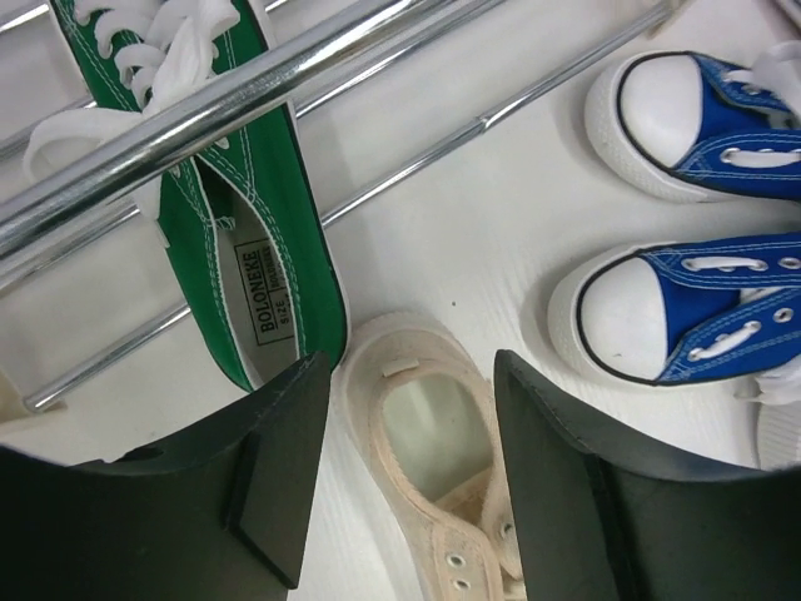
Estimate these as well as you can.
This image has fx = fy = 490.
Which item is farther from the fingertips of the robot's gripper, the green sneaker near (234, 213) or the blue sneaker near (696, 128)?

the blue sneaker

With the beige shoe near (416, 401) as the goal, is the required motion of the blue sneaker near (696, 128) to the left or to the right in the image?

left

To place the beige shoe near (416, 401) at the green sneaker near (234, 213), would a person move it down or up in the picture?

up

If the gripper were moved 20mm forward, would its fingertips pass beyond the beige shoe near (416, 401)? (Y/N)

N

